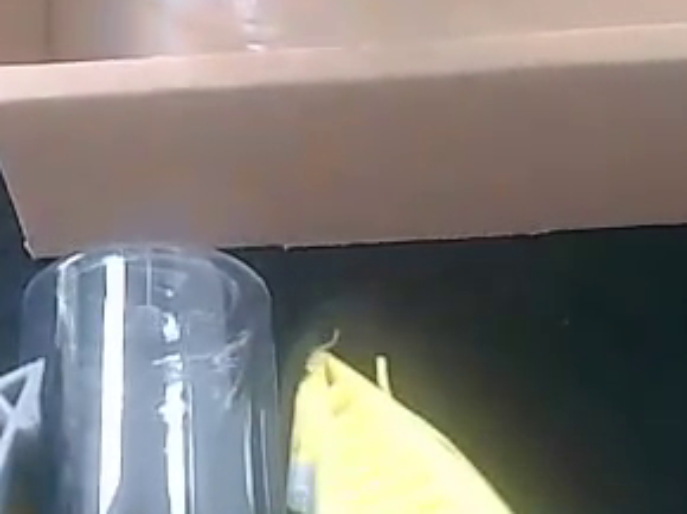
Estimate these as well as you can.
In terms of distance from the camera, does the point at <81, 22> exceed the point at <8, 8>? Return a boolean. true
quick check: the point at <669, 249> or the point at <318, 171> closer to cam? the point at <318, 171>
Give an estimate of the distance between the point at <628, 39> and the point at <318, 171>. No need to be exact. 53 mm
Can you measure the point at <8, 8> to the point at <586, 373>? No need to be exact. 125 mm
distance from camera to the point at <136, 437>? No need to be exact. 123 mm
